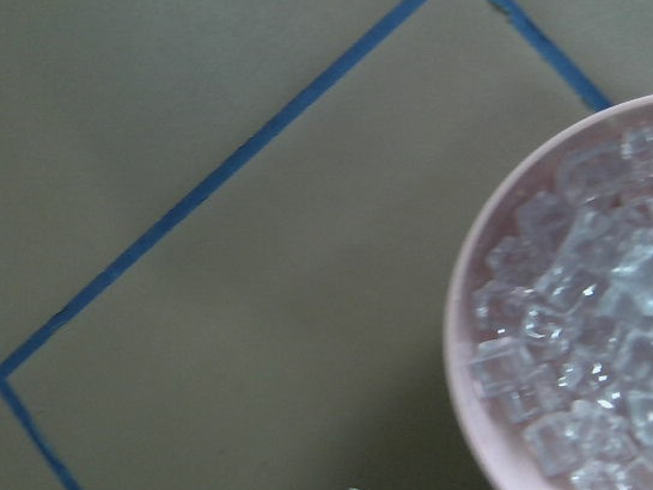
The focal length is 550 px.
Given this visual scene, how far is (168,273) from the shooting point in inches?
13.96

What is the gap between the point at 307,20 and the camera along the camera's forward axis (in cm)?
33.9

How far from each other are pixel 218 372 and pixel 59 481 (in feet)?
0.443

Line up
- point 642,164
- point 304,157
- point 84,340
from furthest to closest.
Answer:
point 84,340
point 304,157
point 642,164

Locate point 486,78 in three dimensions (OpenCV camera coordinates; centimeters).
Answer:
(9.3, -9.7, 32.1)

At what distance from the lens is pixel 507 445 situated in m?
0.260

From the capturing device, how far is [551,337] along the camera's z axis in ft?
0.864

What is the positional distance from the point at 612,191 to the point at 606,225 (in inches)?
0.63

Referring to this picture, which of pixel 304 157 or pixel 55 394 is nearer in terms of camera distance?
pixel 304 157

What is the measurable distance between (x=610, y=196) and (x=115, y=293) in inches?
11.56

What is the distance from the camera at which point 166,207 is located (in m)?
0.355

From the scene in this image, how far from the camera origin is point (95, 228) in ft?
1.193

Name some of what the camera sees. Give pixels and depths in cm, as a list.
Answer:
- pink bowl (462,317): 24.7 cm

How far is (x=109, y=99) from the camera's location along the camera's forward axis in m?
0.363

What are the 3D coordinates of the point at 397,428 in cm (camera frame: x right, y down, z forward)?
(4.2, 10.9, 32.8)

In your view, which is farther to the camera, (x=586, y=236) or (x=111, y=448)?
(x=111, y=448)

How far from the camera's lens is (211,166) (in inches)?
13.78

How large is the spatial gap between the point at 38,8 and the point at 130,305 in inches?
8.26
